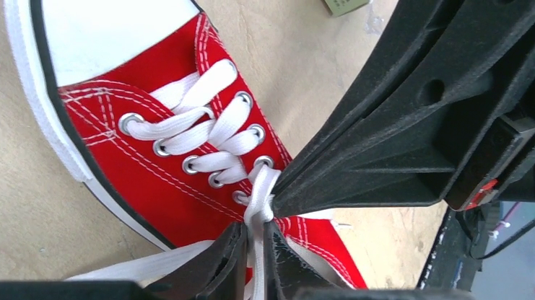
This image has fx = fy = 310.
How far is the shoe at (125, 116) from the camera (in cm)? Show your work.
Actual size ~ 8.2 cm
Edge pixels: (59, 156), (229, 56)
Size in the image = sqrt((229 - 59)**2 + (156 - 56)**2) = 197 px
Depth = focal length * actual size / size in the image = 310 * 8.2 / 197 = 12.9 cm
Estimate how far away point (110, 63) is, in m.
0.114
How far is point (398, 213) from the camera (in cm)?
31.9
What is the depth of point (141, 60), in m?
0.120
